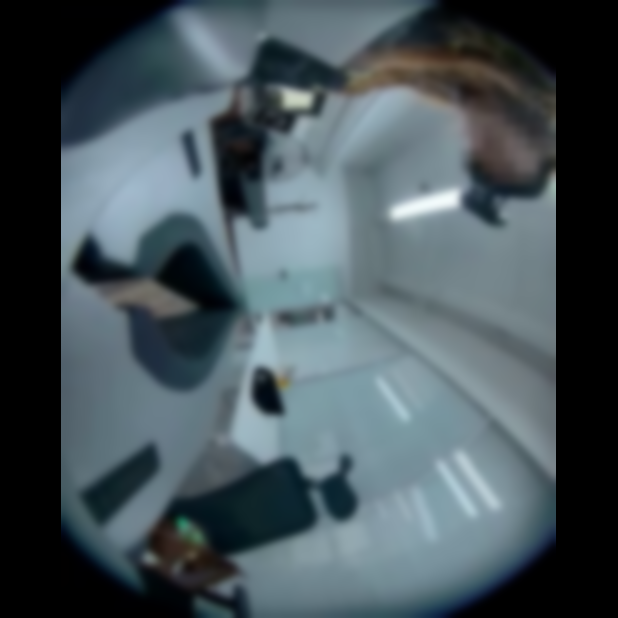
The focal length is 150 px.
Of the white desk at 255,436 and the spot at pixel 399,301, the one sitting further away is the spot at pixel 399,301.
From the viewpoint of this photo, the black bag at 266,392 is sixty-seven centimetres away.
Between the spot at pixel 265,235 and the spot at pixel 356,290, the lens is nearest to the spot at pixel 265,235.
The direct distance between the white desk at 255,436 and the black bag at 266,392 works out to twenty-two centimetres.
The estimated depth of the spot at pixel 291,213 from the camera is two hundred forty-five centimetres.
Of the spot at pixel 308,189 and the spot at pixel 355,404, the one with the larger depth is the spot at pixel 308,189.
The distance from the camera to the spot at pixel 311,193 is two hundred forty centimetres.
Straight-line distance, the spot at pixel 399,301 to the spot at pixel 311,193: two hundred ninety centimetres.
